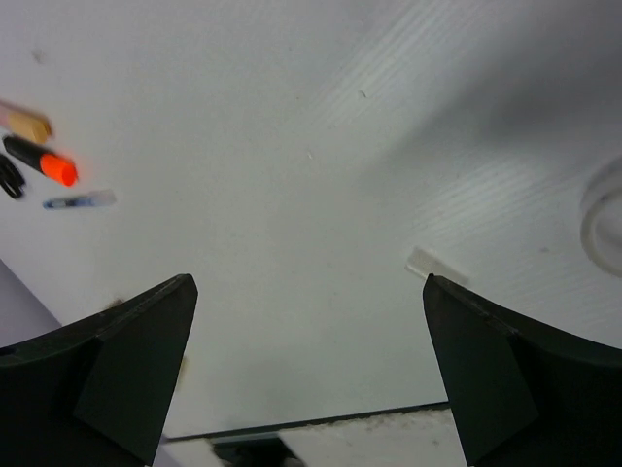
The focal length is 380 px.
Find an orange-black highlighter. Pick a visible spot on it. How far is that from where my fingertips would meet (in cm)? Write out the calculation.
Where the fingertips would meet: pixel (307, 285), depth ≈ 14.9 cm
Orange-black highlighter: pixel (35, 156), depth ≈ 41.1 cm
Ahead = object depth - fingertip depth = 41.1 - 14.9 = 26.2 cm
Right of the fingertips ≈ -29.5 cm
Down from the fingertips ≈ -10.3 cm
Total distance = sqrt(ahead^2 + right^2 + down^2) = sqrt(26.2^2 + (-29.5)^2 + (-10.3)^2) = 40.8 cm
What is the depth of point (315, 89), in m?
0.221
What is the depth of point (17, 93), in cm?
38.3
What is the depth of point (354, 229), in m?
0.258
